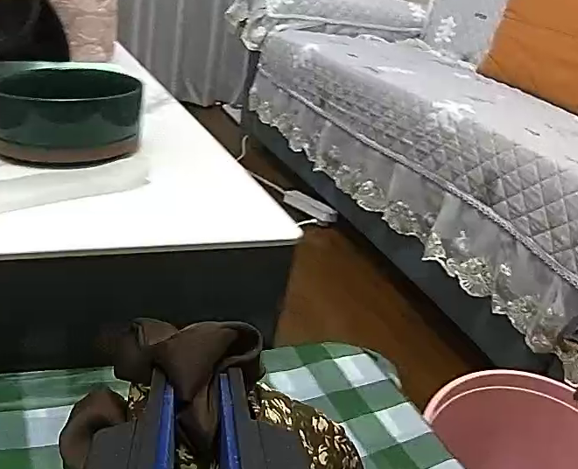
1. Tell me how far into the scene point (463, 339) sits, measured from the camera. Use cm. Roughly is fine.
Looks like 102 cm.
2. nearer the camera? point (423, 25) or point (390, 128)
Point (390, 128) is closer to the camera.
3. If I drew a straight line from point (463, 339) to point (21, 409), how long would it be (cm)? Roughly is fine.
Just about 89 cm.
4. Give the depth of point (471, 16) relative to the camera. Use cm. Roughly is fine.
Maybe 170 cm.
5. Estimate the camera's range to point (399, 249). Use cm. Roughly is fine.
Approximately 111 cm.
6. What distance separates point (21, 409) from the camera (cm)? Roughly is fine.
Somewhere near 30 cm.
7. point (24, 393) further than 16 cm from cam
yes
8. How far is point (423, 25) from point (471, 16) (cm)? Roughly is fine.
About 24 cm apart.
